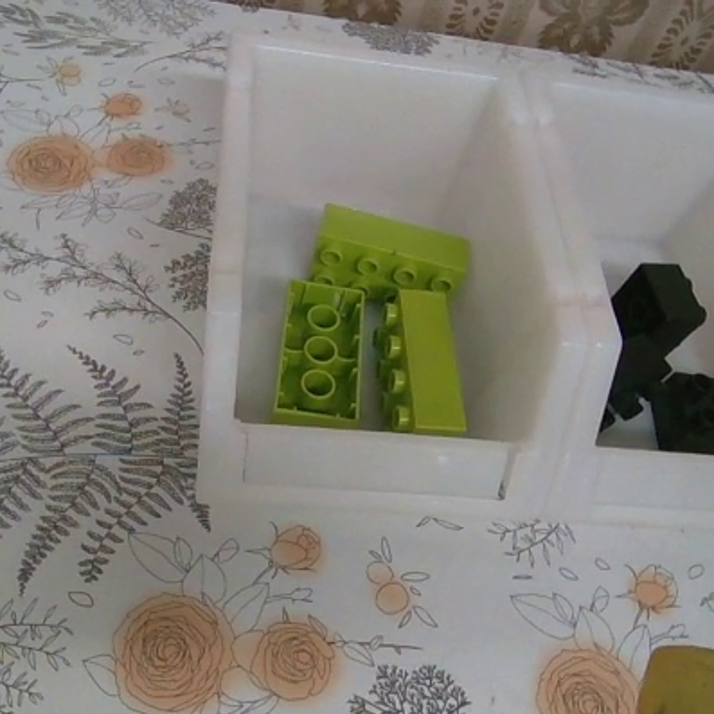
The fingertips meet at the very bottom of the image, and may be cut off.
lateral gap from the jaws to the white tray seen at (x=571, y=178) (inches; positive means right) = +4.2
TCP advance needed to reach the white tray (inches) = 8.1
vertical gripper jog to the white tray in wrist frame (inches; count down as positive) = -1.7
